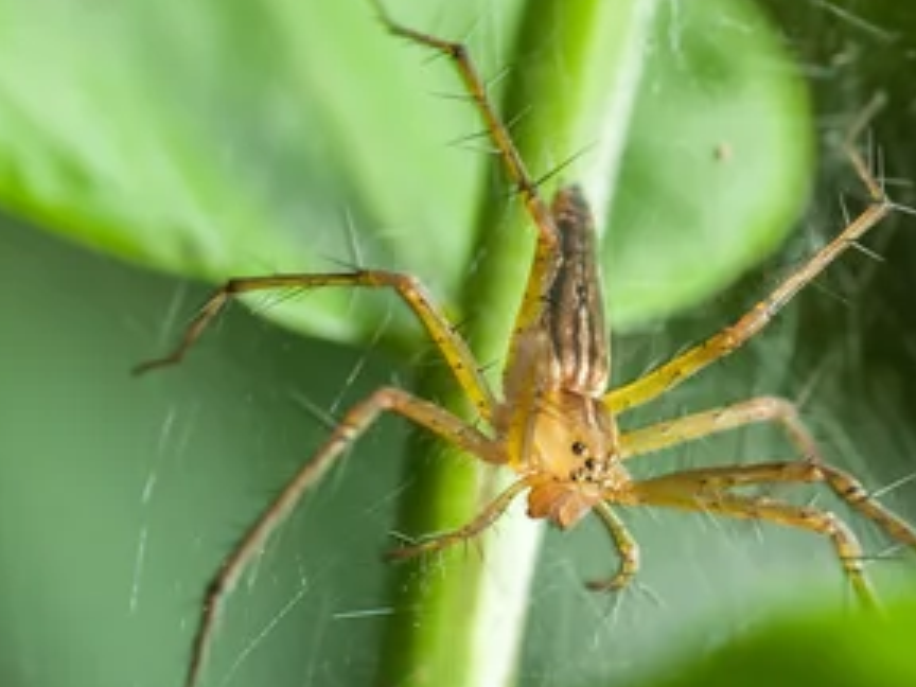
the spider at (558, 405) grasp width (m) ... 0.016
sensor-to-spider at (558, 405) distance (m) ... 0.071
